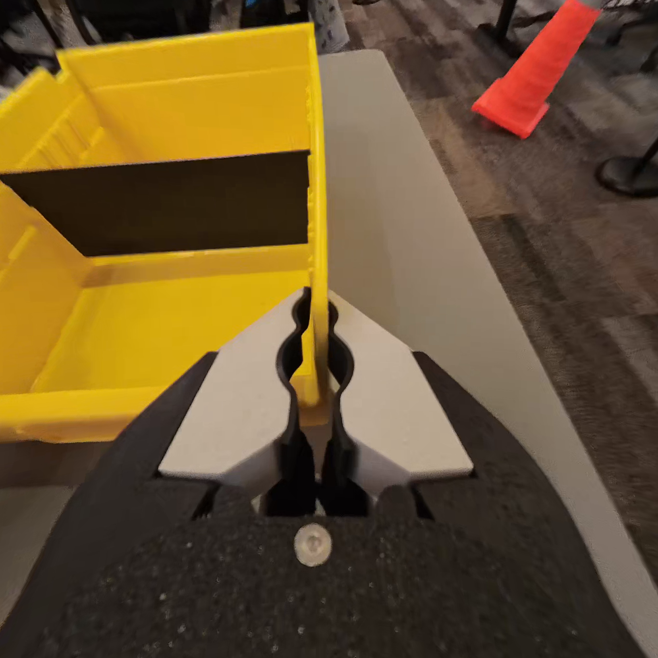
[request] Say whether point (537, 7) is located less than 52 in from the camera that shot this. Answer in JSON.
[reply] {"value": false}
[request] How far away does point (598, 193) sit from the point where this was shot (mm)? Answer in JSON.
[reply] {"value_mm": 1265}
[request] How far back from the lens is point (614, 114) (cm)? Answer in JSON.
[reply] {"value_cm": 155.7}
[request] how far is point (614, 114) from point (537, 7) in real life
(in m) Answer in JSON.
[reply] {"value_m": 1.672}
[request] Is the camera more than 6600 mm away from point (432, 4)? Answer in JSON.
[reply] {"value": false}
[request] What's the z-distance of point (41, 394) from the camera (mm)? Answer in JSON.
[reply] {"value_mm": 139}
